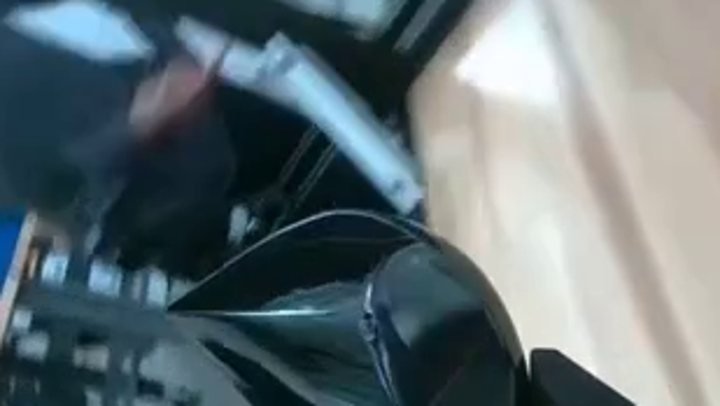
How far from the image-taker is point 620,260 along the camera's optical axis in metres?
0.33

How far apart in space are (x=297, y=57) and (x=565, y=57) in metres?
0.20

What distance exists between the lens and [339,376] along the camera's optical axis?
0.448 ft

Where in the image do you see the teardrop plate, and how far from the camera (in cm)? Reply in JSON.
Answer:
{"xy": [348, 339], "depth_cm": 13.6}

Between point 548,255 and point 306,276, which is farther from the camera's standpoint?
point 548,255

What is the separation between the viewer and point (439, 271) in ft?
0.41

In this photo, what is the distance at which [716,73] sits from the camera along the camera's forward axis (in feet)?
1.00

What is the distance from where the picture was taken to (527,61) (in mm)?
450

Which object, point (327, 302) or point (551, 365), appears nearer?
point (551, 365)

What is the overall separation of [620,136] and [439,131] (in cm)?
19.7

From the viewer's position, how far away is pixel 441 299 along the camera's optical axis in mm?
123

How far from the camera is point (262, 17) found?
544 millimetres

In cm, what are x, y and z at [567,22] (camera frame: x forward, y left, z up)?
(42.2, -11.8, 10.2)

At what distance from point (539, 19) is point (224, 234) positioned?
36.9 centimetres

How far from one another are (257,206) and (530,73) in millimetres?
333

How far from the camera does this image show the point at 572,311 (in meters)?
0.34

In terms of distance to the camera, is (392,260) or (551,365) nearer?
(551,365)

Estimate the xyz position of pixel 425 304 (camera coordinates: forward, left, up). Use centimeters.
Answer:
(12.4, -1.1, -1.7)
